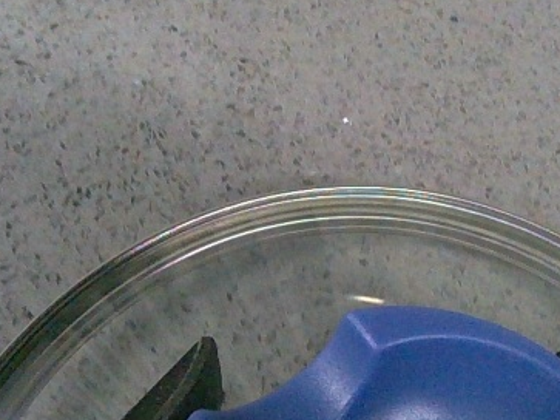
> closer one? the surface at (446, 351) / the surface at (312, 337)
surface at (446, 351)
> Guess how far the surface at (51, 193) is from the lens. Report lengths in inches.
6.6
> Find the distance between the surface at (142, 255) and the surface at (446, 351). Report lengths in inches.
3.2
> Need depth of the surface at (142, 255) from the camera. Report lengths in inches.
5.4
> How far from the surface at (218, 254) is the surface at (343, 82)? Report lengths in inches.
3.2
> If I drew a straight line from the surface at (42, 360) to the surface at (312, 337), how long would it be? Report lengths in inches.
2.3
